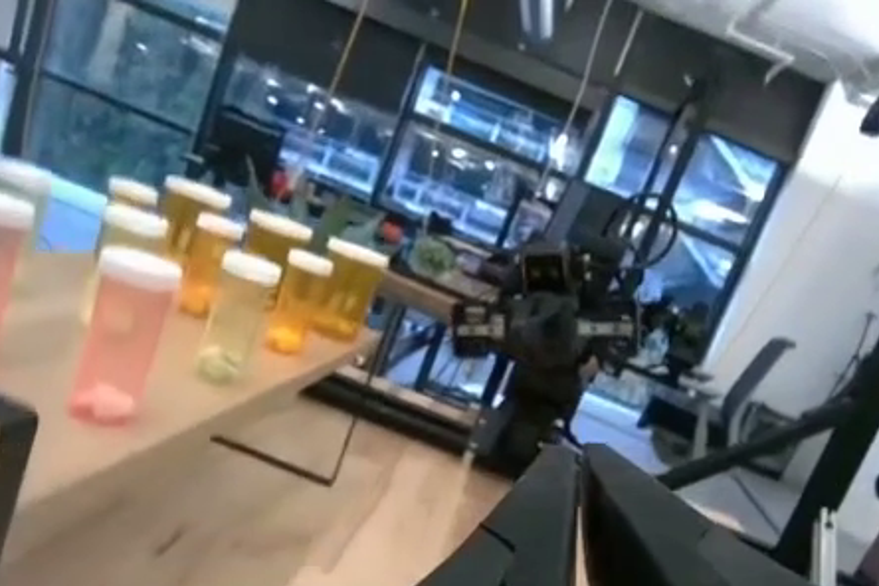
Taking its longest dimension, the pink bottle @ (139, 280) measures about 0.065 m.
